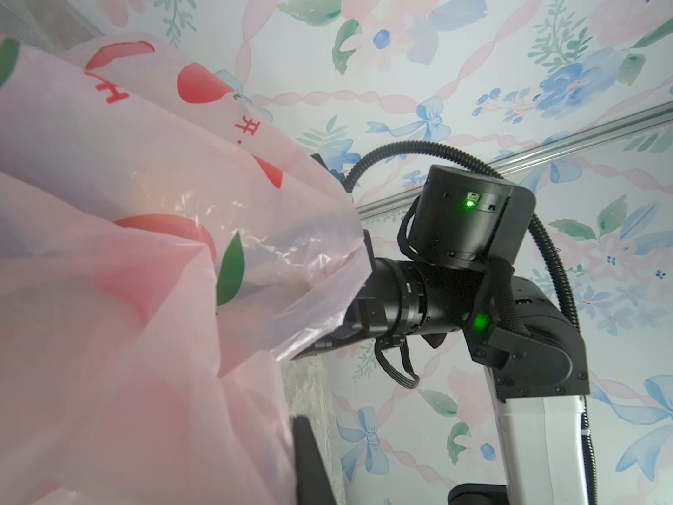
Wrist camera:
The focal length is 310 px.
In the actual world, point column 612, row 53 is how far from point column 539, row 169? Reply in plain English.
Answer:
I'd say 26.7cm.
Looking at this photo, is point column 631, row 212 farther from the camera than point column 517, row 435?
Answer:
Yes.
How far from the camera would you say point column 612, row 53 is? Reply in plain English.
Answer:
Somewhere near 64.0cm.
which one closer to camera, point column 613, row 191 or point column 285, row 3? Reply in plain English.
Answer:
Point column 285, row 3, I think.
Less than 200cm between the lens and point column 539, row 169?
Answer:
Yes.
